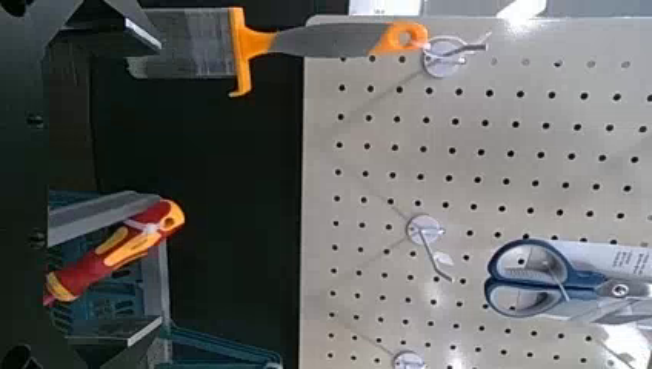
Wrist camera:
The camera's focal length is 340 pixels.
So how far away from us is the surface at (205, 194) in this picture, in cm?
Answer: Depth: 39.6 cm.
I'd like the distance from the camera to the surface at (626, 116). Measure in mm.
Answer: That's 315 mm.
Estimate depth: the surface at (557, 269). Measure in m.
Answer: The camera is 0.267 m from the surface at (557, 269).
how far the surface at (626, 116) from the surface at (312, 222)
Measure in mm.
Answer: Estimated: 324 mm.
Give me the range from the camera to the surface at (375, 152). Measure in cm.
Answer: About 34.9 cm.
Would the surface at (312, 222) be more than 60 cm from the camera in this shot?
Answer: no
